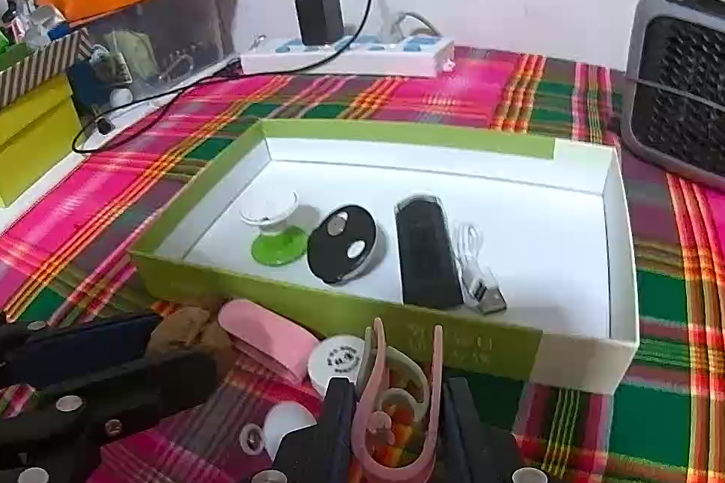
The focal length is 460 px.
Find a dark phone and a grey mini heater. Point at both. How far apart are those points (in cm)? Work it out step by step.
Dark phone: at (426, 257), depth ≈ 21.1 cm
Grey mini heater: at (708, 65), depth ≈ 22.0 cm
Offset in the image plane ≈ 22.7 cm
Depth offset = 22.0 - 21.1 = 0.9 cm
Total distance = √(offset in the image plane² + depth offset²) = √(22.7² + 0.9²) = 22.7 cm
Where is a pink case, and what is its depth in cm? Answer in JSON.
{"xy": [269, 338], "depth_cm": 18.4}
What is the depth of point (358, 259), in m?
0.22
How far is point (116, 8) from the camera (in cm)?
40.8
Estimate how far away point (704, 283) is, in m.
0.21
